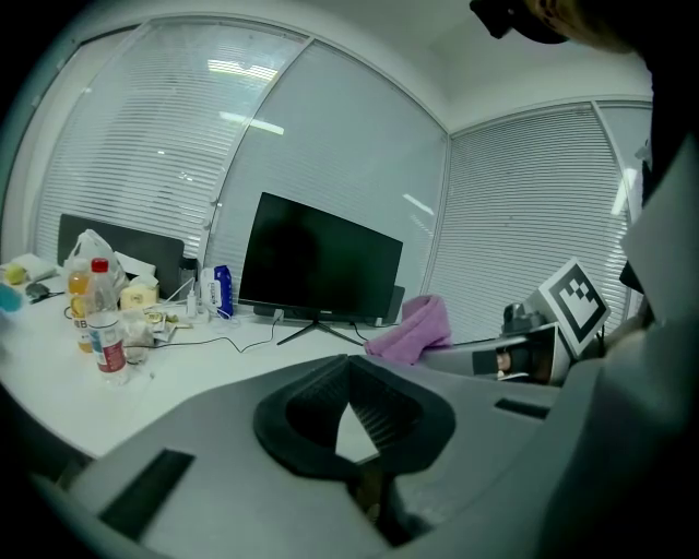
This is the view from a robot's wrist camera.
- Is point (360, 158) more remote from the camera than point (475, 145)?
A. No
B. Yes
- A. No
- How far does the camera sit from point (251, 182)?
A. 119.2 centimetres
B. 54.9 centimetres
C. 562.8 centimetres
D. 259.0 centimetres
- B. 54.9 centimetres
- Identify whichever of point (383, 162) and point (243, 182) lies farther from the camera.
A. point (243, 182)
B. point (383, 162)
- B. point (383, 162)
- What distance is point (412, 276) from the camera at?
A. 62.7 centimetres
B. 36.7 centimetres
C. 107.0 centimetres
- C. 107.0 centimetres
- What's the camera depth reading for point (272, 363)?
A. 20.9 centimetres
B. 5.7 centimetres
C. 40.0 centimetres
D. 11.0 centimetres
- C. 40.0 centimetres
